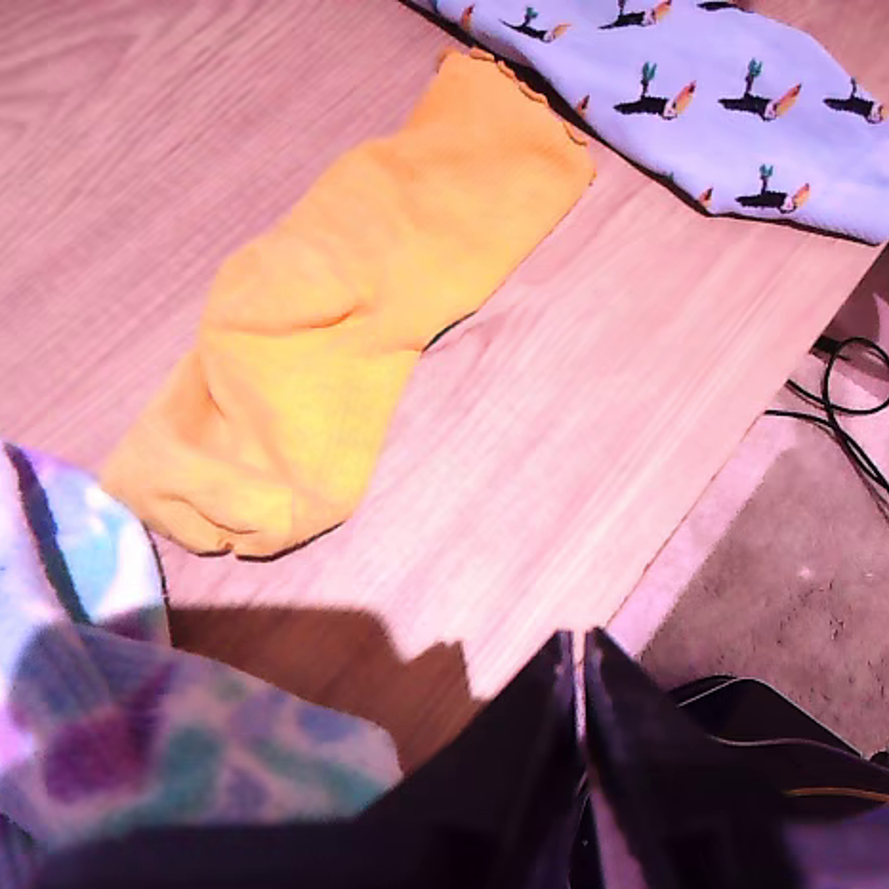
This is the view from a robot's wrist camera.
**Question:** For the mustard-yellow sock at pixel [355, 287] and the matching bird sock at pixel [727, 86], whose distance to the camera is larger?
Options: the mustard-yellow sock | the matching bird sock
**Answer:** the matching bird sock

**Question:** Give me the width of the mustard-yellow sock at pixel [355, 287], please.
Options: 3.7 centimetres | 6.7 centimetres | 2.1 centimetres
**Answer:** 6.7 centimetres

